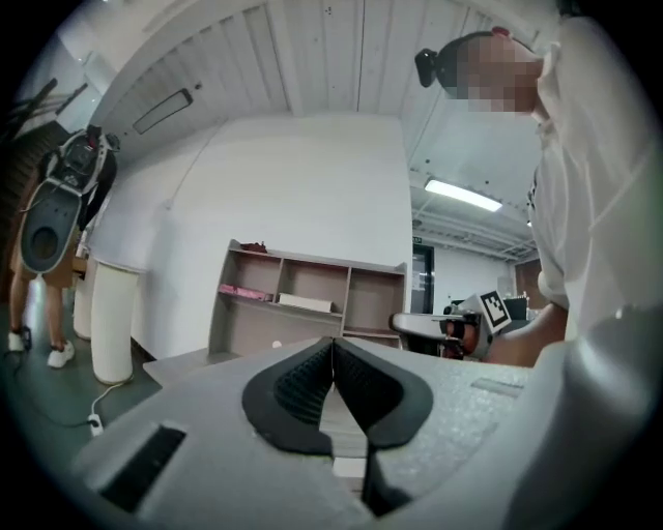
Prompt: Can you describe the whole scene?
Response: This is a wide, fisheye view of a white-walled indoor space, with a dark gripper at the bottom centre. A low shelf unit with a few items on it stands against the back wall. A person in a white top is close by on the right, and another person in shorts and pale shoes stands on the left beside white cylindrical objects.

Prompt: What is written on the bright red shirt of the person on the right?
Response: The shirt of the person on the right is white, not red.

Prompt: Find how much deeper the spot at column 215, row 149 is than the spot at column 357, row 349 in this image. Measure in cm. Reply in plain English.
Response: The gap is 107.9 centimeters.

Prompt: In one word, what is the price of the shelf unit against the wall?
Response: Unknown

